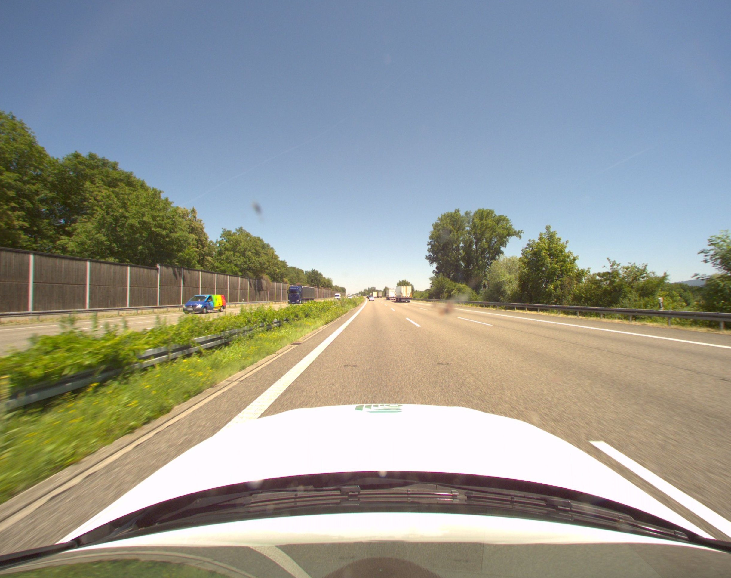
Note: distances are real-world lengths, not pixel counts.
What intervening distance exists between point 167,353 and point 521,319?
17829mm

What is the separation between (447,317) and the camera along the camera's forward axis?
2038 centimetres

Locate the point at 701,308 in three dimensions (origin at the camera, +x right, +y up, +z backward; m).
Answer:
(16.33, -0.95, -13.59)

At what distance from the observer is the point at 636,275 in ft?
64.3

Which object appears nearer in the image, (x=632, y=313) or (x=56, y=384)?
(x=56, y=384)

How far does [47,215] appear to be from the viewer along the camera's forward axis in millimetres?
38515

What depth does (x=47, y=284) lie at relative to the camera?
22.6 meters

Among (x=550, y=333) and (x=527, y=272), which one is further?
(x=527, y=272)

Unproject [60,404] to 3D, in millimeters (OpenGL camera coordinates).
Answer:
(-3970, -1486, -3924)

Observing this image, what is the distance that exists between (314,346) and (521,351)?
6.04 m

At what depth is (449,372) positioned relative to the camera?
5.76 m

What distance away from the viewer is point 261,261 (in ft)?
194

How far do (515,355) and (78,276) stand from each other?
3265 centimetres

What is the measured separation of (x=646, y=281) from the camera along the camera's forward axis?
17933mm

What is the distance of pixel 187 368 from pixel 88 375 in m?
1.20

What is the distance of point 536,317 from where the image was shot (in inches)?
741

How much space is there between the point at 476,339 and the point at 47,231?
52574mm

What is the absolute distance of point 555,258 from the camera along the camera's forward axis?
26469 millimetres

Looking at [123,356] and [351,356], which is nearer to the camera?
[123,356]

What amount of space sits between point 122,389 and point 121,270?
105 feet

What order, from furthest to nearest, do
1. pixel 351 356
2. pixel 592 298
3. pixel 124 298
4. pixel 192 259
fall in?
1. pixel 192 259
2. pixel 124 298
3. pixel 592 298
4. pixel 351 356

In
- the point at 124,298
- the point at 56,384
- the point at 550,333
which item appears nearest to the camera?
the point at 56,384

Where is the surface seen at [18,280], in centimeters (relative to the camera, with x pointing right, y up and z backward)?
(-2369, 56, -2079)
